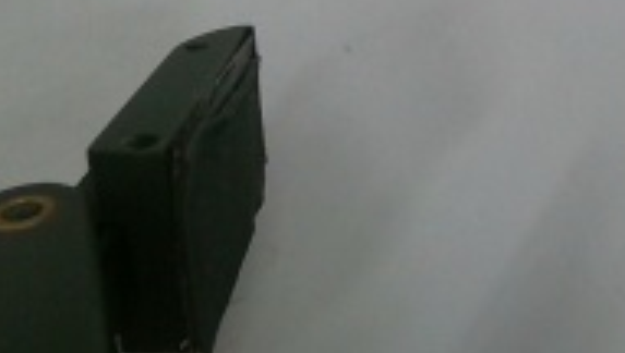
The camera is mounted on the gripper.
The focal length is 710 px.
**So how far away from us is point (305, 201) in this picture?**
Estimated at 13.1 cm.

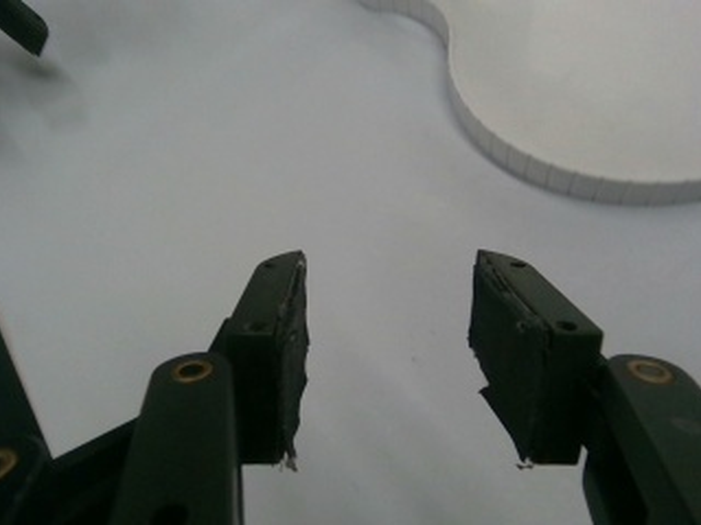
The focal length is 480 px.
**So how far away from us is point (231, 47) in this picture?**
Estimated at 30.4 cm.

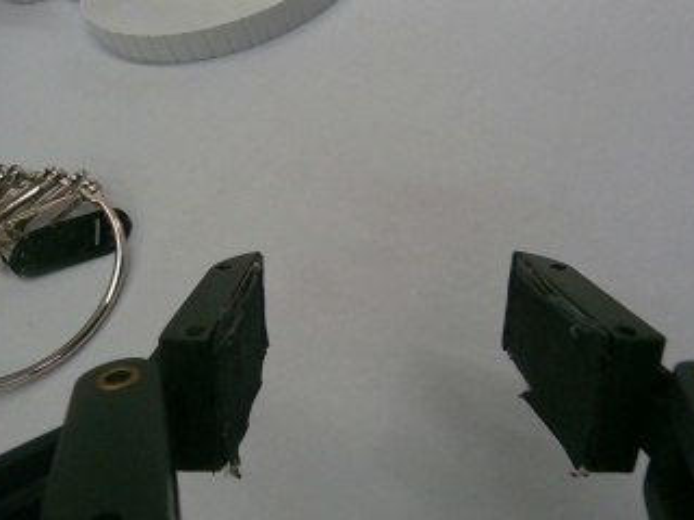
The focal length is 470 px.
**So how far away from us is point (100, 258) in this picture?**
Estimated at 17.7 cm.

